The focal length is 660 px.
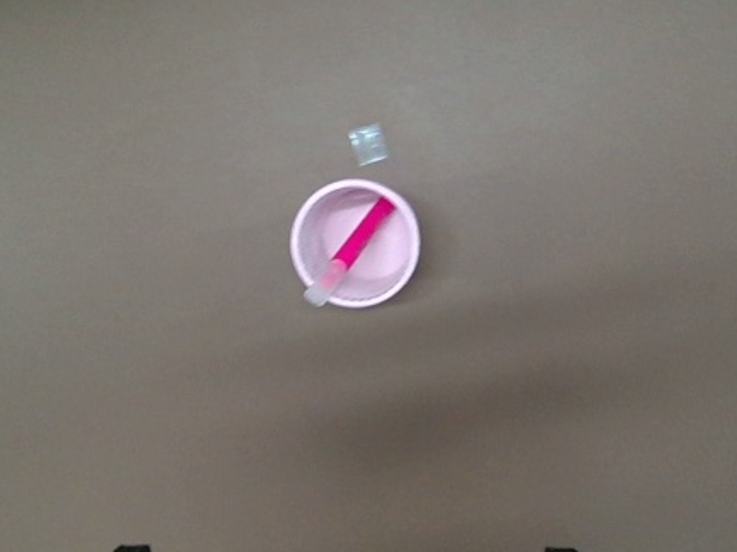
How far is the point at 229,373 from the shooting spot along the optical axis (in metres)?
0.59

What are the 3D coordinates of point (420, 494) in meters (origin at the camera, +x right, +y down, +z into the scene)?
(0.047, 0.199, 0.587)

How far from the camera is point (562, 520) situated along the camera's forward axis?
1.893 ft

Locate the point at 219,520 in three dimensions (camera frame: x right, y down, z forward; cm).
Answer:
(-13.9, 22.9, 61.0)

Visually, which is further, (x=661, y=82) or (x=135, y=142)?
(x=135, y=142)

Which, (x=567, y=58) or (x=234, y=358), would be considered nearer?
(x=567, y=58)

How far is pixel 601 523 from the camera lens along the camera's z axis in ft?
1.88

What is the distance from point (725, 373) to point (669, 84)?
24.5 cm

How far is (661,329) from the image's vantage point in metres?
0.55

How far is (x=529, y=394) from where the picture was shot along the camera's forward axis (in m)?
0.56

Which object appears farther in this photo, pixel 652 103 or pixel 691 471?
pixel 691 471

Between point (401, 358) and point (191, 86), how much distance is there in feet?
0.95

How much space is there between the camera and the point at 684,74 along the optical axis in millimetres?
519

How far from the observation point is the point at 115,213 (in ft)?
1.91

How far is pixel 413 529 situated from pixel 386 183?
312 mm

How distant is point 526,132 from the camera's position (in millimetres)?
538

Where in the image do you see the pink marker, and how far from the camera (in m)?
[353,251], 0.500 m

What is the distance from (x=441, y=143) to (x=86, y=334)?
35.6 cm
